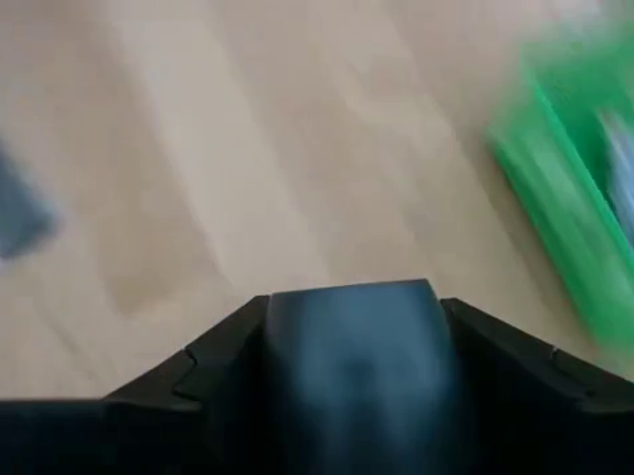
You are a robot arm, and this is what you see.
Prompt: Which lies at a shorter distance from the camera: the dark tube located at (350, 363) or the spot at pixel (359, 181)?
(A) the spot at pixel (359, 181)
(B) the dark tube located at (350, 363)
Response: (B)

Prompt: Which lies at a shorter distance from the camera: the spot at pixel (425, 363) or the spot at pixel (270, 256)?
(A) the spot at pixel (270, 256)
(B) the spot at pixel (425, 363)
Response: (B)

Prompt: How far does the spot at pixel (470, 290) lie from the point of view of this shot?
(A) 149 mm
(B) 214 mm
Response: (B)

Prompt: Does the gap between the lens and the spot at pixel (283, 195) exceed 100 mm?
(A) Yes
(B) No
Response: (A)

Prompt: Can you tell how far the spot at pixel (91, 24) is from the camera?
(A) 426 mm
(B) 214 mm
Response: (B)

Prompt: What's the distance to the spot at pixel (535, 201) from the camera position?
(A) 455 mm
(B) 678 mm
(C) 305 mm
(D) 204 mm
Response: (D)

Prompt: Roughly how far is the spot at pixel (359, 181) from the dark tube located at (350, 363) in the actual scene?
(A) 153 mm
(B) 91 mm
Response: (A)

